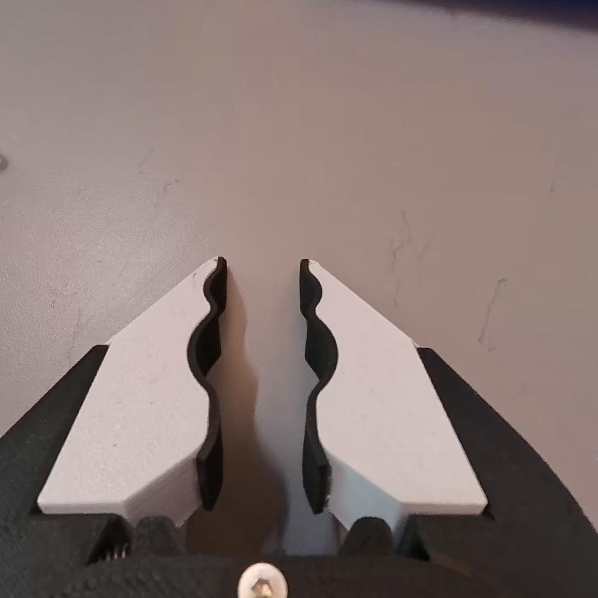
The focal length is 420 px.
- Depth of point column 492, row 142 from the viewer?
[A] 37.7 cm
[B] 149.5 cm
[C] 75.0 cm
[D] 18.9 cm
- D
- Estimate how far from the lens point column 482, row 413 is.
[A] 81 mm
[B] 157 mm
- A
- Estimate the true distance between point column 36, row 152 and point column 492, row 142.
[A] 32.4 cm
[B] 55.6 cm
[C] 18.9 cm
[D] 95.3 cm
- C
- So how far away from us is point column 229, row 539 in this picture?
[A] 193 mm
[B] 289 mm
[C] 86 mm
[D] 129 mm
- D
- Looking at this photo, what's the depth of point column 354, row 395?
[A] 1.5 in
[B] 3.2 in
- B
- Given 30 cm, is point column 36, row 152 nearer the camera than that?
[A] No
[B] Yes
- B
